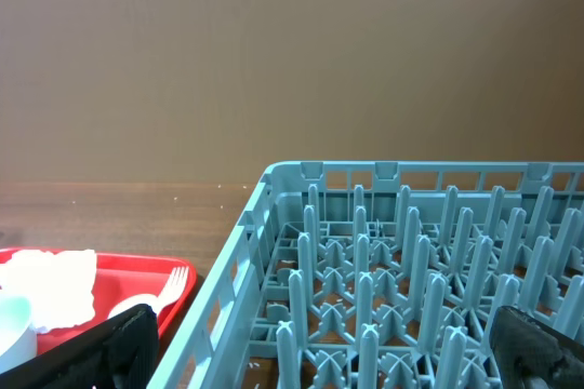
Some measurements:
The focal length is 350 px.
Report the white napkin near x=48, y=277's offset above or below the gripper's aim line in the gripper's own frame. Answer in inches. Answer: It's 6.1 inches down.
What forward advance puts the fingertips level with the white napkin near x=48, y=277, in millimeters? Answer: About 216 millimeters.
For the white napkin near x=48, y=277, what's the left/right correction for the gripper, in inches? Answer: Just about 11.3 inches to the left.
